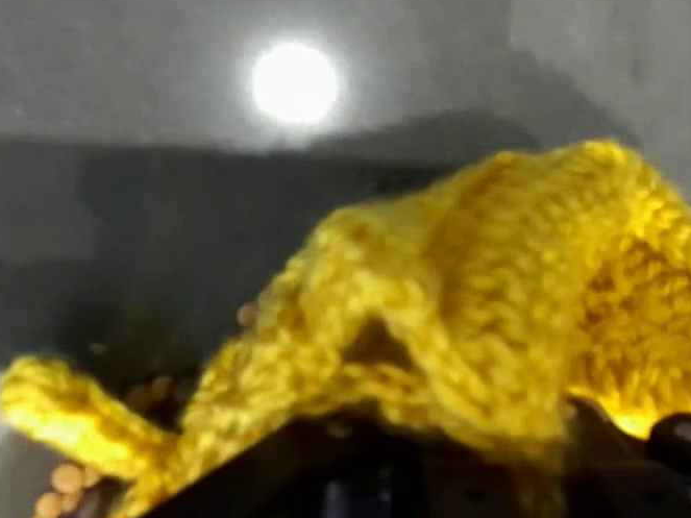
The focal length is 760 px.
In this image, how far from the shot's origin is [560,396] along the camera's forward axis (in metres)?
0.120

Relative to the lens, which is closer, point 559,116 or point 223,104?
point 223,104

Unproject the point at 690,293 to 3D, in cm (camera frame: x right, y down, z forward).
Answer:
(7.1, 0.7, 15.9)

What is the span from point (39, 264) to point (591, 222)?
3.97 inches

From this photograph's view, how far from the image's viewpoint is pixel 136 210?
14.2 centimetres

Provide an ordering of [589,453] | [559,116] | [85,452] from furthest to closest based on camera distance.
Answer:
[559,116] > [85,452] > [589,453]

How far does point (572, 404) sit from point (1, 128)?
106mm

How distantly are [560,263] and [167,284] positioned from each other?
7.4 centimetres

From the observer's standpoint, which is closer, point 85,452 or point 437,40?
point 85,452

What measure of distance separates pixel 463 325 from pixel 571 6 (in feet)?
0.301

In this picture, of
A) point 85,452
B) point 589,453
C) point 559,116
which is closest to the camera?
point 589,453

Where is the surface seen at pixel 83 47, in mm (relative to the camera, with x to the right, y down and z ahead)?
(-44, -36, 131)

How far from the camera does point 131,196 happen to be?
0.141 metres

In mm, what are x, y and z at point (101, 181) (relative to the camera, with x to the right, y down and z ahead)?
(-44, -14, 138)

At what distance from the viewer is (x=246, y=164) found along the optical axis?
15.0 centimetres

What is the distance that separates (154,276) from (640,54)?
0.126 m

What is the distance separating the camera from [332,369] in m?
0.122

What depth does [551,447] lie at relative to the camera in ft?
0.374

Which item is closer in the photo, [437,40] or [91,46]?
[91,46]

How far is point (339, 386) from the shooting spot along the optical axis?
0.121 meters

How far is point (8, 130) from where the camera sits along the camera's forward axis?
0.422ft

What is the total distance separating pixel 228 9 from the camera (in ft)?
0.460

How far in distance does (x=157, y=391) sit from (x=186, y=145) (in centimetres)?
5.0
